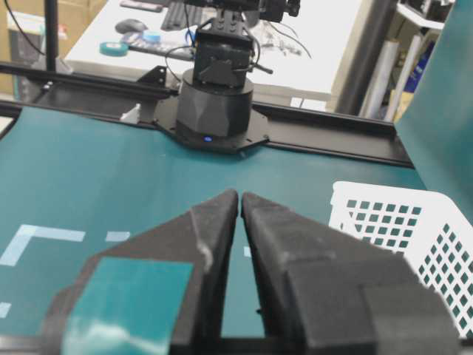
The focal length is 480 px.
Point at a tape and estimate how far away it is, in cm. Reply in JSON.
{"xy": [109, 48], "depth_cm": 123.2}
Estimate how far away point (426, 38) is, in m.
2.773
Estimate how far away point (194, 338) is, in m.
0.081
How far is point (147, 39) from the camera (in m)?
1.342
